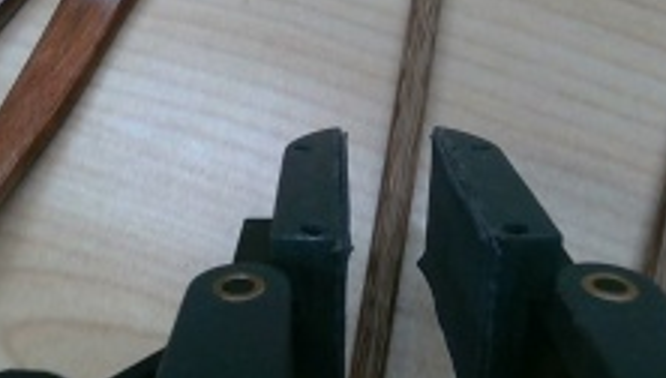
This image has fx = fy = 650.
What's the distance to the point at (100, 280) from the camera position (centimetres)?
12.8 cm, roughly.

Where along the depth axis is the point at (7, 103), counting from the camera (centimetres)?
Maybe 13.5 cm.

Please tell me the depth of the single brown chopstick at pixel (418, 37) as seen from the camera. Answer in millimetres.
Depth: 142 mm.

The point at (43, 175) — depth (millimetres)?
It's roughly 136 mm from the lens.

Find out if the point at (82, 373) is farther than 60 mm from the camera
yes

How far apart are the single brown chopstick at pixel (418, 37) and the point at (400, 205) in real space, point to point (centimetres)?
About 3.9 cm, straight-line.

